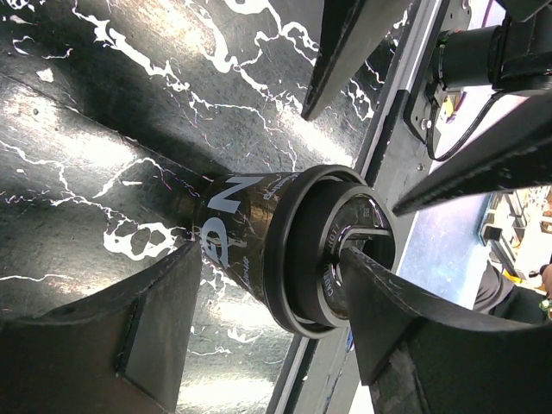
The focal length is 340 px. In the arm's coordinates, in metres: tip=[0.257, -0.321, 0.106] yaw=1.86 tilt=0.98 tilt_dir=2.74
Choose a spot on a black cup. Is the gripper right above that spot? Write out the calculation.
Black cup: at (267, 228)
Going straight down, the gripper lands at: (272, 253)
Gap right in the picture ≈ 0.001 m
Gap up in the picture ≈ 0.011 m
Picture right, in the arm's axes = (cos(yaw), sin(yaw)) = (cos(1.86), sin(1.86)) = (-0.285, 0.958)
Picture up, in the arm's axes = (-sin(yaw), cos(yaw)) = (-0.958, -0.285)
Move = gap right × picture right + gap up × picture up = 0.001 × (-0.285, 0.958) + 0.011 × (-0.958, -0.285) = (-0.011, -0.002) m
Goal = tip + move = (0.257, -0.321) + (-0.011, -0.002) = (0.246, -0.323) m
Distance to move = √((-0.011)² + (-0.002)²) = 0.011 m
Lined up (within 0.02 m)? 0.011 < 0.02, so yes
